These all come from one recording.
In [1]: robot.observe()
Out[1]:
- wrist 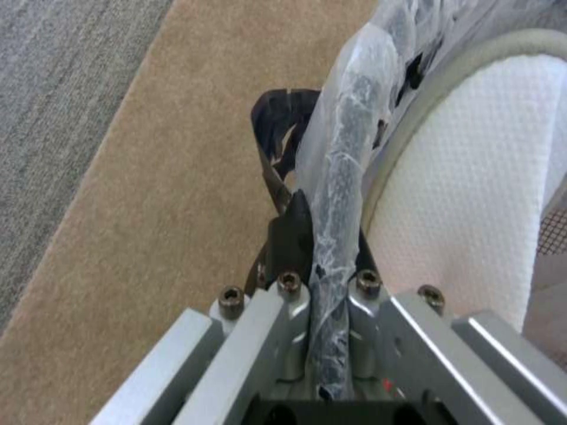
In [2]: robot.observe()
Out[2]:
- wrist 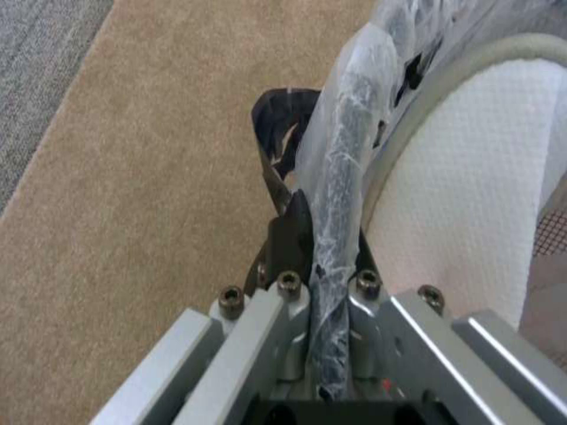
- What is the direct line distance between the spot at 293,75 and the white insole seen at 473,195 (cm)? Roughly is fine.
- 42 centimeters
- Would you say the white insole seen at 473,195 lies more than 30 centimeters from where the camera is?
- no
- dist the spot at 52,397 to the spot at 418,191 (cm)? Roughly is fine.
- 40 centimeters
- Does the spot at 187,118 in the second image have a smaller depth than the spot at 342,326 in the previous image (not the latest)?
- no
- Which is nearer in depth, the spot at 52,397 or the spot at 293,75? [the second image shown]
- the spot at 52,397
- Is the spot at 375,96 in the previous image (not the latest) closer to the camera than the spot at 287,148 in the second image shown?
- yes
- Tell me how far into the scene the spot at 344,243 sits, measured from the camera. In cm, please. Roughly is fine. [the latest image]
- 10 centimeters
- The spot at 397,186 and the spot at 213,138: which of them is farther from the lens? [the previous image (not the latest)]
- the spot at 213,138
